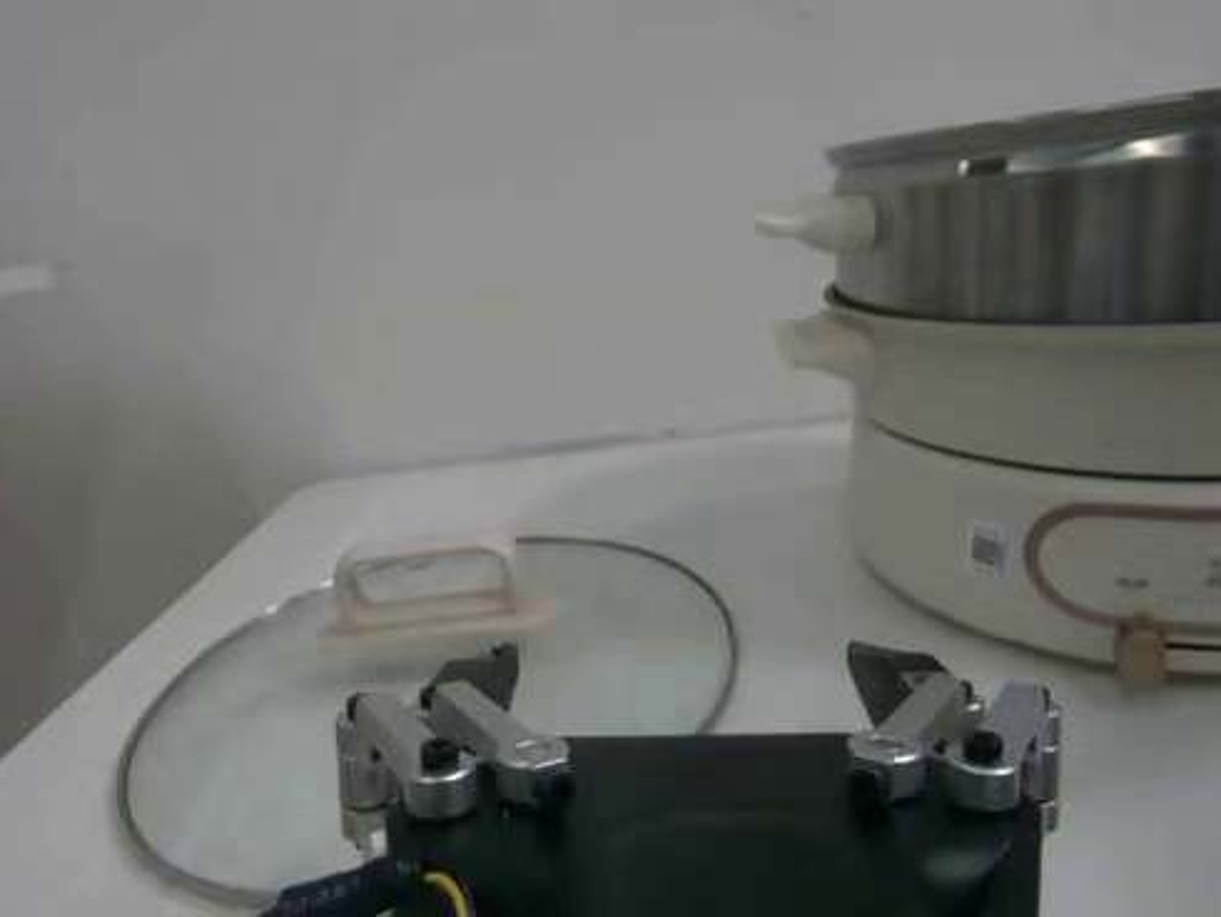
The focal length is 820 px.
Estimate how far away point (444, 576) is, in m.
0.431
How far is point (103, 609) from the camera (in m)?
0.788
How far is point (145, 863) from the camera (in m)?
0.301
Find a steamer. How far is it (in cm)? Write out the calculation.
Pixel: (1132, 499)
Endpoints: (1091, 109), (1166, 670)
Span in the image = √((1166 − 1091)² + (670 − 109)²) = 566 px
Actual span ≈ 20.4 cm
Distance from the camera = focal length × actual span ÷ span in the image = 820 × 20.4 ÷ 566 = 29.6 cm
